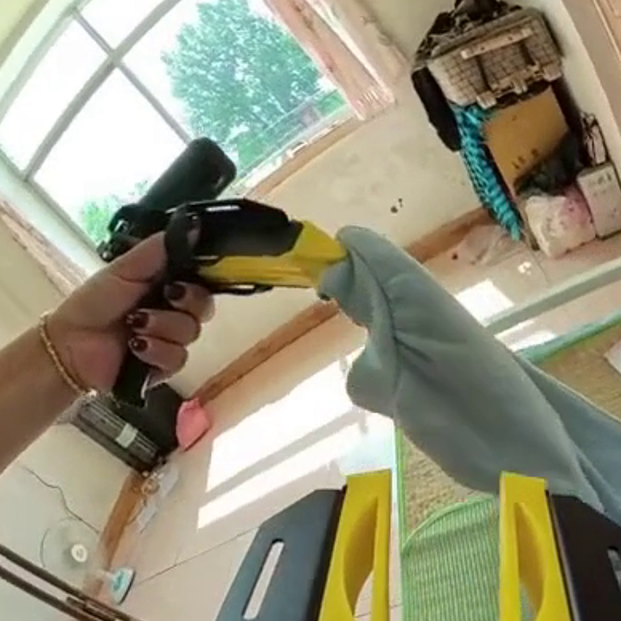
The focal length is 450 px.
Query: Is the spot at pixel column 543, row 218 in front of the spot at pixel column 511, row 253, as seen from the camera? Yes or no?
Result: yes
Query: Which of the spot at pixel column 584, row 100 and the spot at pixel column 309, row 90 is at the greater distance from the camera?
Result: Farther: the spot at pixel column 309, row 90
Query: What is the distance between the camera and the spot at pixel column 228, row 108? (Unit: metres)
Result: That's 2.88 m.
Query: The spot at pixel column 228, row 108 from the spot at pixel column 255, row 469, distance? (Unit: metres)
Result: About 2.18 m.
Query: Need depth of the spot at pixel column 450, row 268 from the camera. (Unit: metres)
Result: I'd estimate 2.62 m.
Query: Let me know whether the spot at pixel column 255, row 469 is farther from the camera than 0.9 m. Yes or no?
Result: yes
